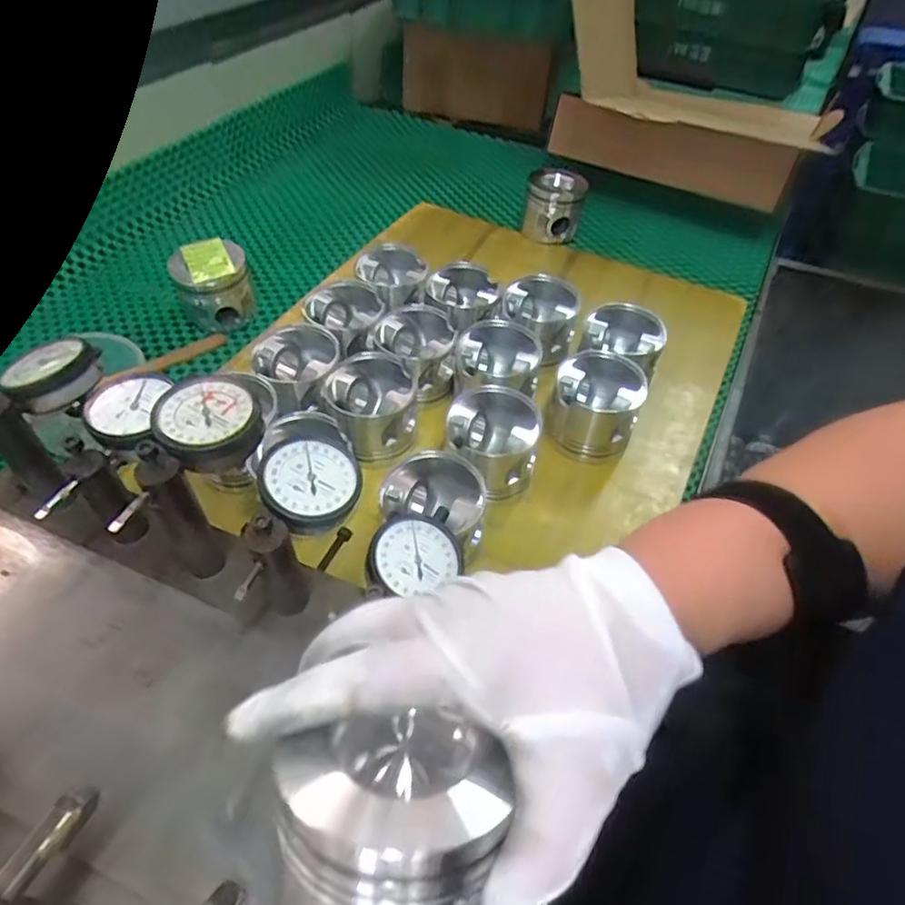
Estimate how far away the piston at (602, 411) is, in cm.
61.8
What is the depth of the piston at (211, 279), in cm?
74.3
